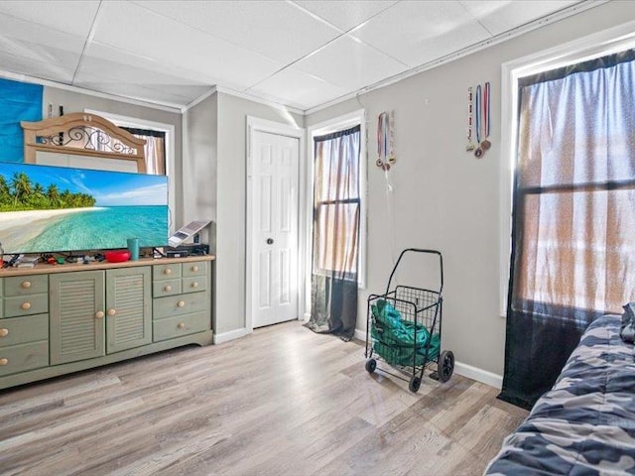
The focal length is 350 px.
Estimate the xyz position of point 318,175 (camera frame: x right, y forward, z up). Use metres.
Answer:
(0.02, 4.02, 0.73)

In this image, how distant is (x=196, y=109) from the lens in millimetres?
3820

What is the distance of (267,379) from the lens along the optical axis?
2.72 meters

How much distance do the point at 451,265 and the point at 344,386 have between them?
1.27 meters

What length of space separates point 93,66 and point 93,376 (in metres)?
2.57

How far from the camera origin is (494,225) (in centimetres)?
257

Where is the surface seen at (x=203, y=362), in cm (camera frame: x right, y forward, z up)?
(-100, 305, -109)

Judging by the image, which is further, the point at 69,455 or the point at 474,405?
the point at 474,405

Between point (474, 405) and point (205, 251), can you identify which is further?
point (205, 251)

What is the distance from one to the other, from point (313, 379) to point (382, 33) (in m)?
2.61

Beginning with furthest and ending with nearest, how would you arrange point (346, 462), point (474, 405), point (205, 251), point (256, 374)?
point (205, 251)
point (256, 374)
point (474, 405)
point (346, 462)

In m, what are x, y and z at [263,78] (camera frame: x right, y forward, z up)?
(-0.51, 3.27, 1.49)

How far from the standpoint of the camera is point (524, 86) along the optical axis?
2398 millimetres

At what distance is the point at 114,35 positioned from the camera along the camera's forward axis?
8.14ft

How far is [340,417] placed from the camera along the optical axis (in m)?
2.19

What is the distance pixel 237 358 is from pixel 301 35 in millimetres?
2677

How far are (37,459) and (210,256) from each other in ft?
6.44

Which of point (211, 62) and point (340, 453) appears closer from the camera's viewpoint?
point (340, 453)

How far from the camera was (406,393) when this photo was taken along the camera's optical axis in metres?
2.48

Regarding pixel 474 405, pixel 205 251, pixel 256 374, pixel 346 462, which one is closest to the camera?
pixel 346 462

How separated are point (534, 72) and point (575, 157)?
2.24 ft

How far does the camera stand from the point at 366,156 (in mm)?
3471

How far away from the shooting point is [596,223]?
2.11m
